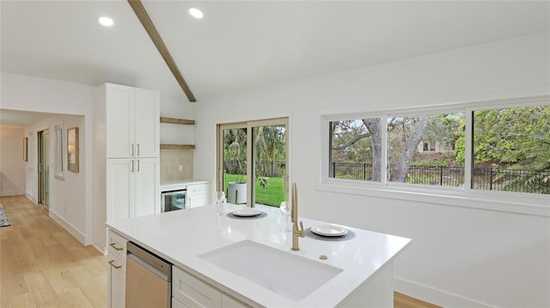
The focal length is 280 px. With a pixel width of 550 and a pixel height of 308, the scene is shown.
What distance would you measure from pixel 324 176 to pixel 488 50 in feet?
6.55

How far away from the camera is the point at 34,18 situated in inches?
110

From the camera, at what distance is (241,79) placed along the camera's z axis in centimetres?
400

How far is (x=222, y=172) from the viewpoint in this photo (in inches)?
190

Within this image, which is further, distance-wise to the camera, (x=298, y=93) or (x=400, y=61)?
(x=298, y=93)

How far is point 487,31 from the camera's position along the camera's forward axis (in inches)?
88.7

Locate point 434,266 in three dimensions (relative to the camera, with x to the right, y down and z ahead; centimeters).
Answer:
(148, 104, 264)

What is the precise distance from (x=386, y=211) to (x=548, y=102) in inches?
61.7

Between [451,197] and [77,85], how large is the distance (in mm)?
4751

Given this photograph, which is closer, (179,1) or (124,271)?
(124,271)

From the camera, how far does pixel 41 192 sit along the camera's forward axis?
6.82m

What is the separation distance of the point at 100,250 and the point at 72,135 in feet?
6.14

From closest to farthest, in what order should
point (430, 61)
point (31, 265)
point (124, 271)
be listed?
1. point (124, 271)
2. point (430, 61)
3. point (31, 265)

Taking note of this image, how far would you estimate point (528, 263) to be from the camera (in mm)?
2219

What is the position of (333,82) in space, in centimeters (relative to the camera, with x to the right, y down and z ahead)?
(67, -83, 330)

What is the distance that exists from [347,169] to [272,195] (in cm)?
125

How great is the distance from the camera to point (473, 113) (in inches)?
101

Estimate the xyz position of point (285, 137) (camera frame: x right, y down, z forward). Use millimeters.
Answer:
(146, -223, 3879)

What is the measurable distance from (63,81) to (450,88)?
464 cm

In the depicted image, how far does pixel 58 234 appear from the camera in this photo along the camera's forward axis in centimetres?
455

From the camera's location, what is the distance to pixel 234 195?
15.3 ft

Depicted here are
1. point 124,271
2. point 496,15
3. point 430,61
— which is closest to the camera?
point 124,271
